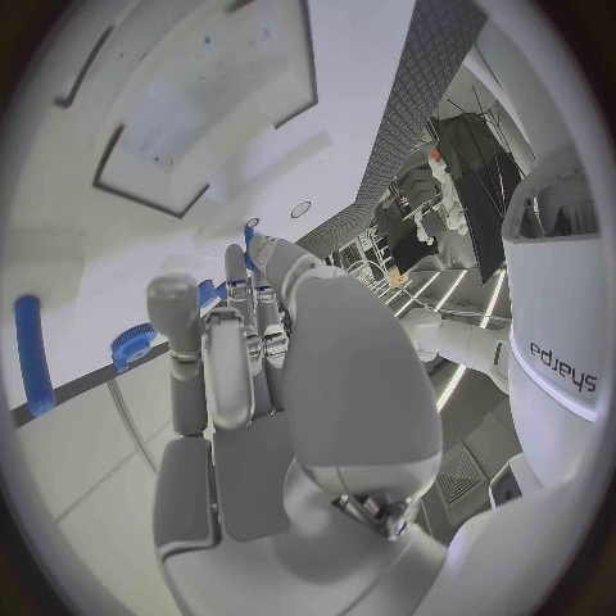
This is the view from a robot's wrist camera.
Q: For this image, determine the depth of the spot at (404, 140).
Options: 3 centimetres | 8 centimetres | 13 centimetres | 5 centimetres
A: 13 centimetres
Q: What's farther from the viewpoint: the spot at (230, 188) or the spot at (304, 195)?
Options: the spot at (230, 188) | the spot at (304, 195)
A: the spot at (304, 195)
Q: Quick one: depth of the spot at (324, 155)?
Options: 11 centimetres | 5 centimetres
A: 11 centimetres
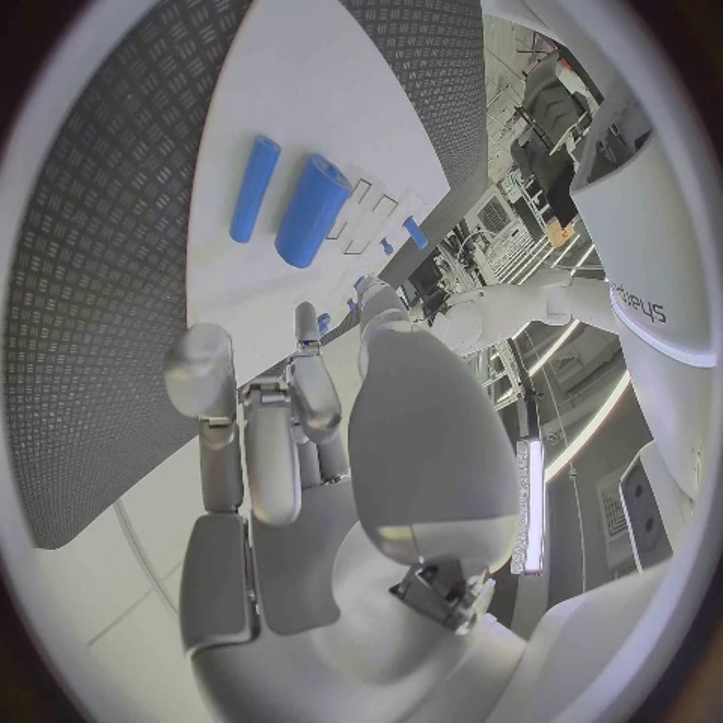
Q: For this image, determine the depth of the thick blue cylinder near (312, 213).
Options: 11 centimetres | 18 centimetres
A: 11 centimetres
Q: What's farther from the viewpoint: the spot at (241, 329) or the spot at (407, 226)?
Options: the spot at (241, 329) | the spot at (407, 226)
A: the spot at (407, 226)
Q: Quick one: depth of the spot at (214, 210)?
Options: 9 centimetres | 6 centimetres
A: 9 centimetres
